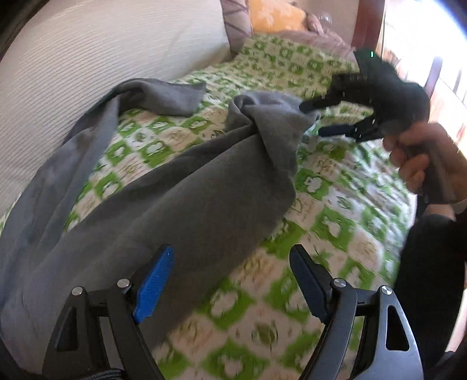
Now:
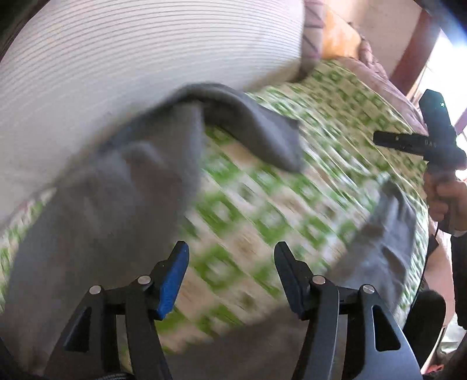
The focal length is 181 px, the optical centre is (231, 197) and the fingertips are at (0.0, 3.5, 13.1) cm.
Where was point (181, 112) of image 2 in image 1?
[108, 104]
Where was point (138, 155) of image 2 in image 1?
[80, 137]
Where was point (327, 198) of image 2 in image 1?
[217, 125]
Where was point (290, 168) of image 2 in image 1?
[185, 114]
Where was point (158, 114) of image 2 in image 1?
[97, 110]
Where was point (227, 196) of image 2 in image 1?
[126, 142]
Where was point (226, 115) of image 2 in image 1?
[139, 97]
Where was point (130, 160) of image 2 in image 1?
[76, 140]
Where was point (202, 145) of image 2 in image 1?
[119, 119]
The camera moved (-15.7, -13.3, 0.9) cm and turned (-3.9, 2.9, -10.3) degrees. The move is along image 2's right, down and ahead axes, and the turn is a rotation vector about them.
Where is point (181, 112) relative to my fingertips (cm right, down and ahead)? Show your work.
Same point in image 1: (108, 104)
Lens distortion: too large to triangulate
Depth by eye ≈ 23.9 cm
Right of the camera ≈ -7.4 cm
Down from the camera ≈ -12.5 cm
Offset = (right, down, depth) − fingertips = (-7.4, -12.5, 23.9) − (0.0, 3.5, 13.1) = (-7.4, -16.0, 10.8) cm
Would the fingertips close on that exact spot? no
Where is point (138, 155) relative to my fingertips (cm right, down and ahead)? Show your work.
Same point in image 1: (80, 137)
Lens distortion: too large to triangulate
Depth by eye ≈ 21.2 cm
Right of the camera ≈ -12.3 cm
Down from the camera ≈ -5.5 cm
Offset = (right, down, depth) − fingertips = (-12.3, -5.5, 21.2) − (0.0, 3.5, 13.1) = (-12.3, -9.0, 8.1) cm
Would the fingertips close on that exact spot? no
